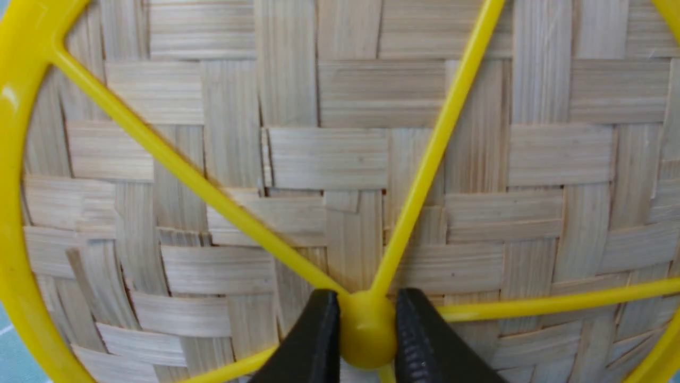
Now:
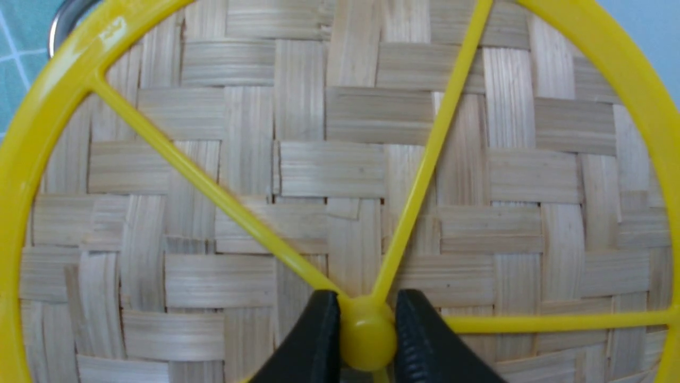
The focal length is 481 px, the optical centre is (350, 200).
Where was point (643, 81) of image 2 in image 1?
out of view
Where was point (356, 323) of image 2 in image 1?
moved
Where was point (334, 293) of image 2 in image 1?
on the gripper
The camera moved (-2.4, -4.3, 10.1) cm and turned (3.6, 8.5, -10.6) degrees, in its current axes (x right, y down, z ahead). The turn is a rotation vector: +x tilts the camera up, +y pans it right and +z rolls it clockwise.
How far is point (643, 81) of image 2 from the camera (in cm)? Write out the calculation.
Same point in image 1: out of view, so can't triangulate
Depth by eye ≈ 12.6 cm
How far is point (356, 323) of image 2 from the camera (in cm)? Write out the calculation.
Same point in image 1: it moved, so can't triangulate
Depth by eye ≈ 10.8 cm
